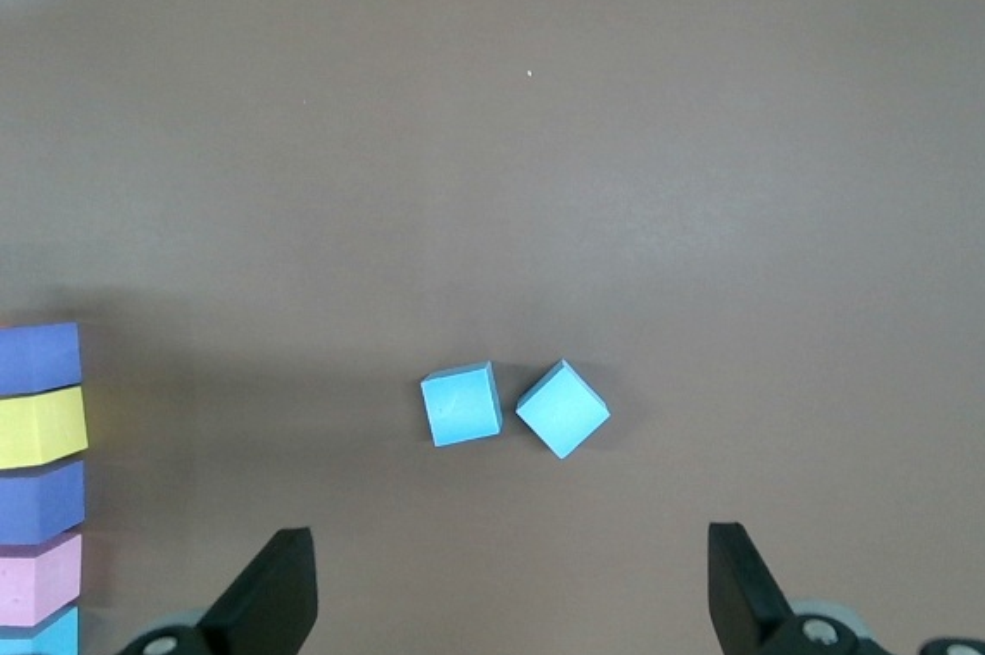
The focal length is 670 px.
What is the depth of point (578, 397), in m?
0.60
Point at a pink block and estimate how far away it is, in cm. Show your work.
Location: (40, 576)
Opposite edges: (40, 545), (40, 621)
Span in pixels = 621 - 545 = 76 px
True span ≈ 6.9 cm
Depth = focal length * true span / span in pixels = 670 * 6.9 / 76 = 60.8 cm
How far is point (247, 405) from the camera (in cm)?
65.3
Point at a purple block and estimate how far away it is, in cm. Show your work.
Location: (40, 497)
Opposite edges: (42, 467), (42, 542)
Span in pixels = 542 - 467 = 75 px
True span ≈ 6.6 cm
Depth = focal length * true span / span in pixels = 670 * 6.6 / 75 = 59.0 cm
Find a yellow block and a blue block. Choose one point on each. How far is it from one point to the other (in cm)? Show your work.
Yellow block: at (43, 430), depth ≈ 60.0 cm
Blue block: at (561, 407), depth ≈ 60.3 cm
Offset in the image plane ≈ 47.0 cm
Depth offset = 60.3 - 60.0 = 0.3 cm
Straight-line distance = sqrt(offset in the image plane^2 + depth offset^2) = sqrt(47.0^2 + 0.3^2) = 47.0 cm
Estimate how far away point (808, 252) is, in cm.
64.6
